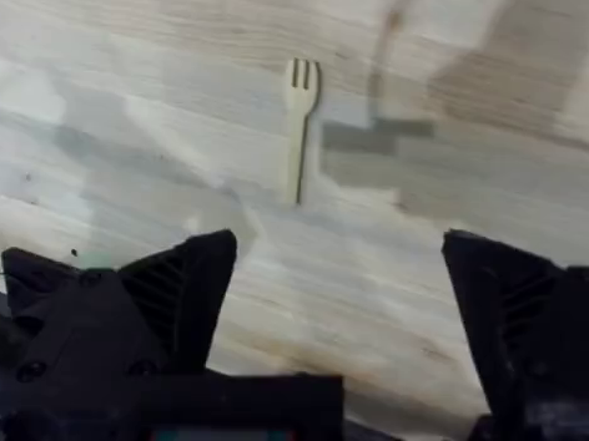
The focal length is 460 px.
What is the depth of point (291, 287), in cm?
40.5
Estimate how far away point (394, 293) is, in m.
0.380
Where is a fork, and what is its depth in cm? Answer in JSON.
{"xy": [301, 79], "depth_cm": 32.7}
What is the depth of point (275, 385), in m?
0.112
